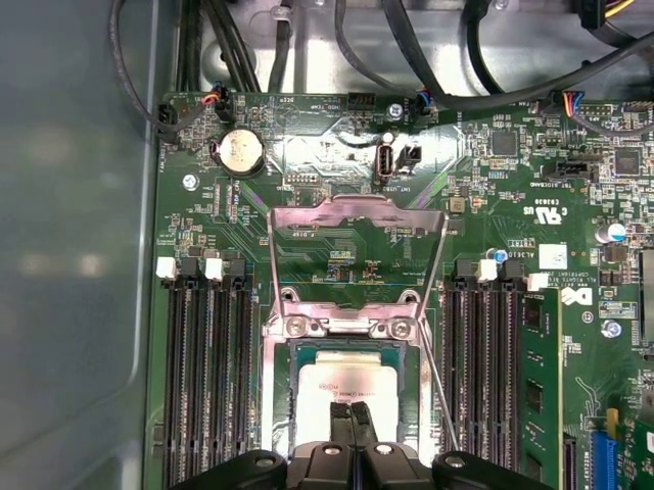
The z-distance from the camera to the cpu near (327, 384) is 17.4 cm.
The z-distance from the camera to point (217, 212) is 18.7 cm.
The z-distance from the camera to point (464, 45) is 20.5 cm.
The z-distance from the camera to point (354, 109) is 19.0 cm.
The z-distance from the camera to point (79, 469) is 13.9 cm.
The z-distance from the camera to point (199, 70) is 20.8 cm.
